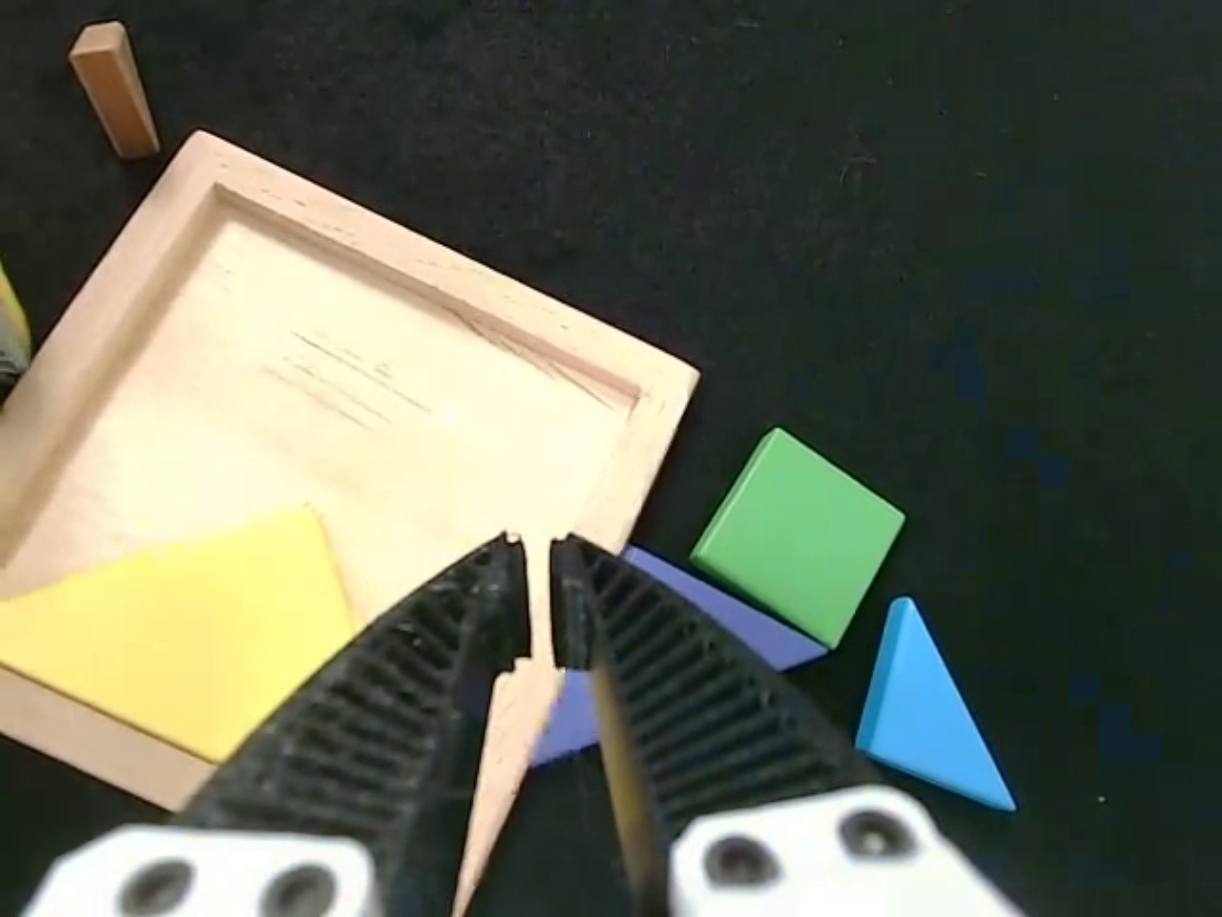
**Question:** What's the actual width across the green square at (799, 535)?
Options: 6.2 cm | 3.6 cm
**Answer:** 3.6 cm

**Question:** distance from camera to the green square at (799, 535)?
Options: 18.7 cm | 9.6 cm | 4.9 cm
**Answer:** 18.7 cm

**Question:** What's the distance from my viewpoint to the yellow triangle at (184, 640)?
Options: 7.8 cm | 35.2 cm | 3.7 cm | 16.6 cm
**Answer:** 16.6 cm

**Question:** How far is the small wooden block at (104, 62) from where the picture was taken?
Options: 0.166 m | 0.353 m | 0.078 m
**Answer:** 0.166 m

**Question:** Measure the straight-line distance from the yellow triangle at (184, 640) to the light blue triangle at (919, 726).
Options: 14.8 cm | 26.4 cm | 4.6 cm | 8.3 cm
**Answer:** 14.8 cm

